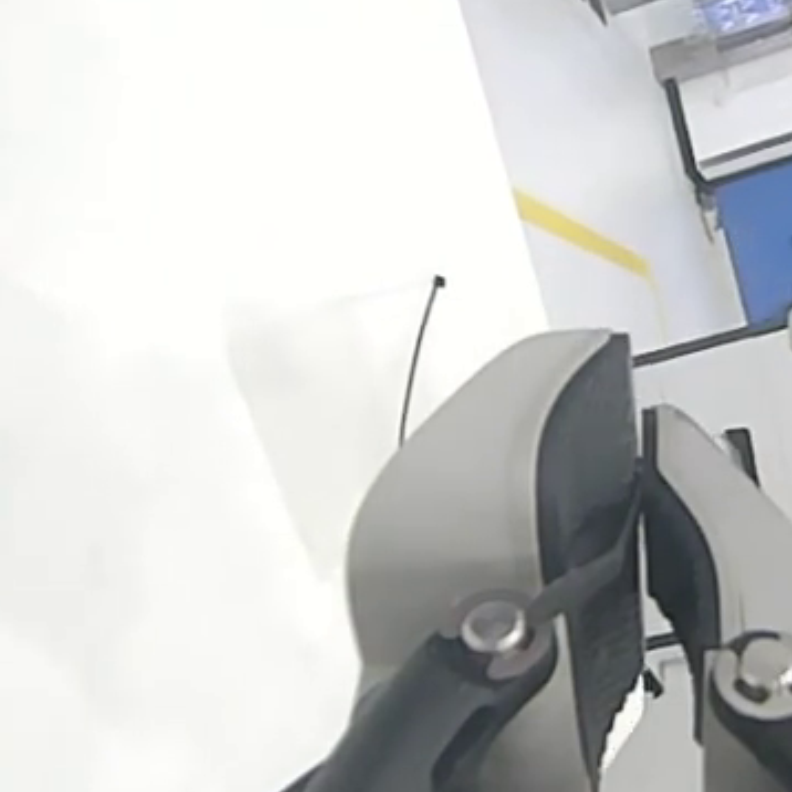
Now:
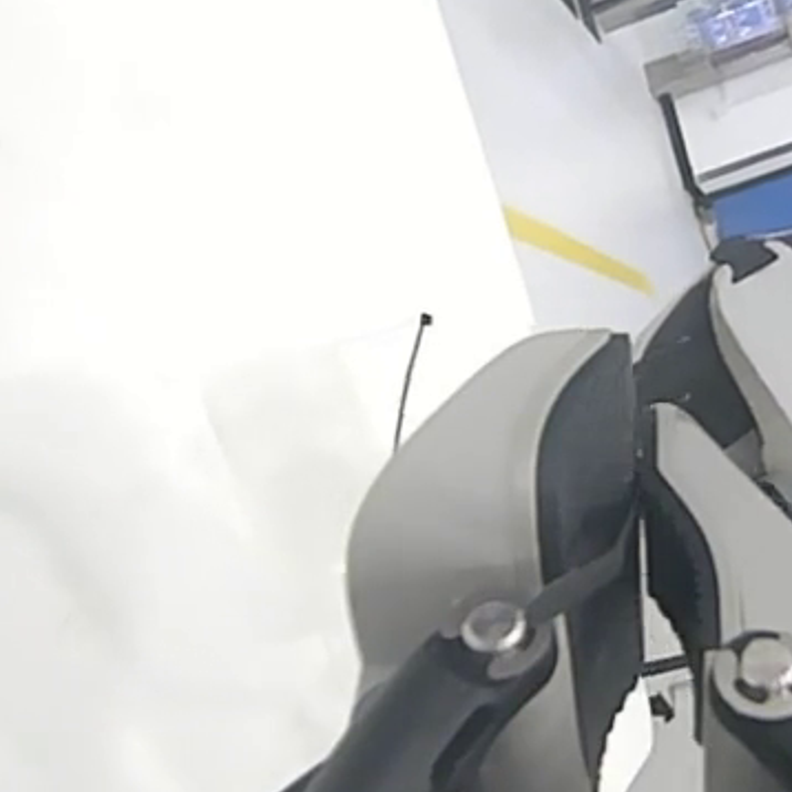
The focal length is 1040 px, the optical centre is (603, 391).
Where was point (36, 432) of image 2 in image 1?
[49, 396]
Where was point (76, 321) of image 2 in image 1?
[89, 289]
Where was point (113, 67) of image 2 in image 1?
[129, 37]
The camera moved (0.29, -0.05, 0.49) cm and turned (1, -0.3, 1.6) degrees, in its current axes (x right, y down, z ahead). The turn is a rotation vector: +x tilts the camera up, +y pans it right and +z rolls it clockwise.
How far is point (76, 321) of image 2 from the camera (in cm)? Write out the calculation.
Match in image 1: (89, 289)
Lens distortion: small
Without the rotation = (89, 289) rotated by (-1, 0.3, -1.6) degrees = (94, 322)
Disparity in x = 94 - 76 = 18 px
Pixels from centre = 94 - 603 = -509 px
Depth = (focal length * move right - pixels from centre * move ahead) / disparity = (1040 * 0.29 - (-509) * 0.49) / 18 = (301.6 - (-249.41)) / 18 = 551.01 / 18 = 30.6 cm
